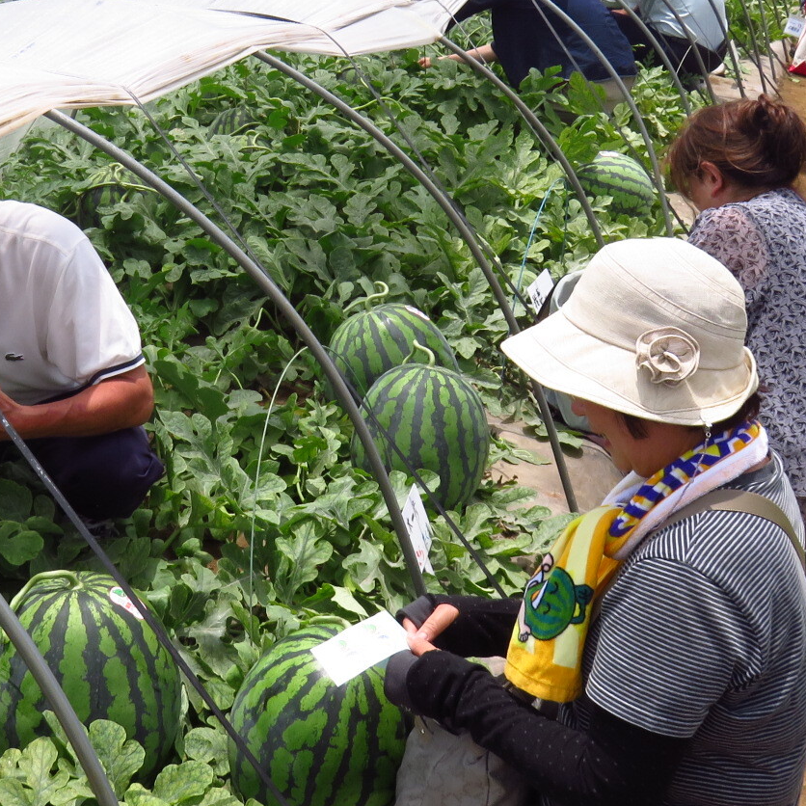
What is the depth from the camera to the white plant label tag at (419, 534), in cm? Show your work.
Opposite edges: (409, 491), (431, 573)
Actual span across the view ≈ 24.1 cm
Span in the image = √((431 - 409)² + (573 - 491)²) = 85 px
Focal length ≈ 1340 px
Distance = focal length × actual span / span in the image = 1340 × 24.1 / 85 = 379.9 cm
